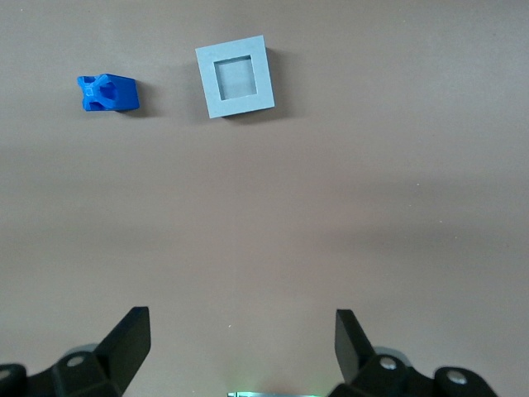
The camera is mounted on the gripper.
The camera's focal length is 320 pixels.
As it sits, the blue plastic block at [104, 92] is four inches tall.
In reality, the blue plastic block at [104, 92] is two inches wide.
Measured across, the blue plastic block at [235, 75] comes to four inches.
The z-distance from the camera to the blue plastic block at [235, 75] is seventeen inches.
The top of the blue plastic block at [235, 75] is three inches above the tabletop.
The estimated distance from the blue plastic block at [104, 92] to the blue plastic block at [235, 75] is seven inches.
